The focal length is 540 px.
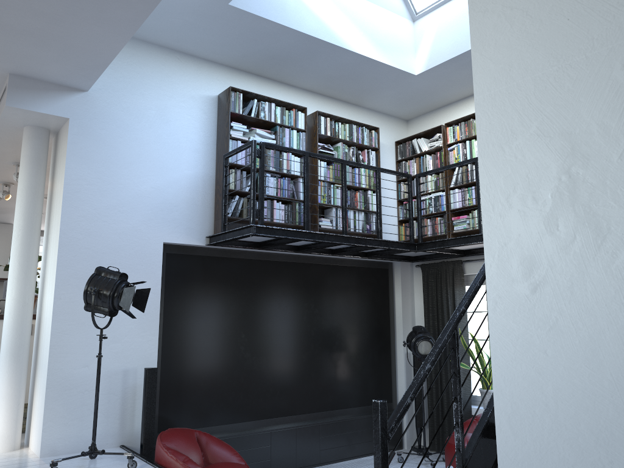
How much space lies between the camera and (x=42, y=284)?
524 cm

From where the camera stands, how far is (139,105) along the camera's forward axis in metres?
5.53

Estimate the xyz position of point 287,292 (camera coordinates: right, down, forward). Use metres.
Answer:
(-0.29, 0.95, 6.40)

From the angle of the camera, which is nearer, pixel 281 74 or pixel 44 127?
pixel 44 127

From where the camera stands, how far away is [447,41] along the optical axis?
6.14 meters

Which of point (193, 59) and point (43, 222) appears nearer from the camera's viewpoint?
point (193, 59)

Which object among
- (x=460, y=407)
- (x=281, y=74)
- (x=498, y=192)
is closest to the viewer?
(x=498, y=192)

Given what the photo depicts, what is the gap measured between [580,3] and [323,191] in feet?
17.6

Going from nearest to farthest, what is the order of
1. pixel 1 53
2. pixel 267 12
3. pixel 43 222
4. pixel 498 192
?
1. pixel 498 192
2. pixel 1 53
3. pixel 267 12
4. pixel 43 222

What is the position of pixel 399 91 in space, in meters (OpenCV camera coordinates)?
(1.13, -1.55, 6.96)

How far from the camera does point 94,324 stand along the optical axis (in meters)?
4.30

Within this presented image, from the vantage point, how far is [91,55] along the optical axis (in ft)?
14.8

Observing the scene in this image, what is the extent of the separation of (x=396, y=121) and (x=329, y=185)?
1.93m

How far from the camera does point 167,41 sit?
5.68 metres

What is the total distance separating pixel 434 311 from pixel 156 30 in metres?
4.75

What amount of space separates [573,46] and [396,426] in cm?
154

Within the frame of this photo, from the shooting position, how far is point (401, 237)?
24.4 ft

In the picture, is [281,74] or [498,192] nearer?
[498,192]

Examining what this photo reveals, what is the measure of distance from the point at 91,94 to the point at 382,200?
12.9ft

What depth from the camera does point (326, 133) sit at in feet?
21.9

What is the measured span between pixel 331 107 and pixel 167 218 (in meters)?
2.77

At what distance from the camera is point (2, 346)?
4.90 metres

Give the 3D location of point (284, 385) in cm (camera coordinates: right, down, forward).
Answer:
(-31, 198, 617)
